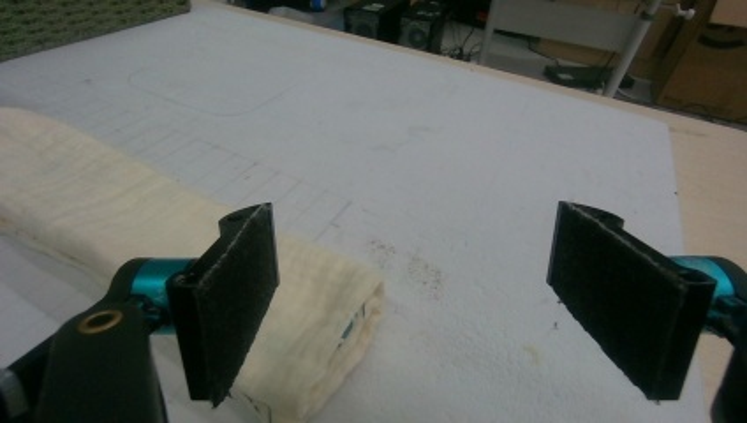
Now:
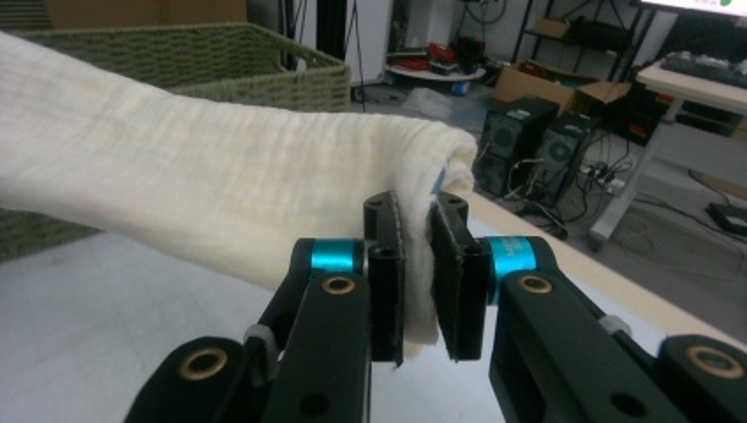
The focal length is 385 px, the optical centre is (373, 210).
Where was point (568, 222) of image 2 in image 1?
hidden
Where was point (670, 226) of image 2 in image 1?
hidden
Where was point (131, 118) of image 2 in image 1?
out of view
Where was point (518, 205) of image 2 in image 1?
hidden
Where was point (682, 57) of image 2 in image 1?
out of view
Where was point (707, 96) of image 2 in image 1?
out of view
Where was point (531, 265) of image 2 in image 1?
on the gripper
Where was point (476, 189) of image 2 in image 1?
hidden
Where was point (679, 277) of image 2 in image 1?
hidden
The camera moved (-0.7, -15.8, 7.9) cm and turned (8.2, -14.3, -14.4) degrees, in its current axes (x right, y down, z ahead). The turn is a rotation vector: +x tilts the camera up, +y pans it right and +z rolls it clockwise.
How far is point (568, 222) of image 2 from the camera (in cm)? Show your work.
In image 1: hidden, so can't triangulate
Depth ≈ 164.0 cm
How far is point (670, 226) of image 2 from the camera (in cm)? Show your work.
In image 1: hidden, so can't triangulate
Depth ≈ 171.6 cm
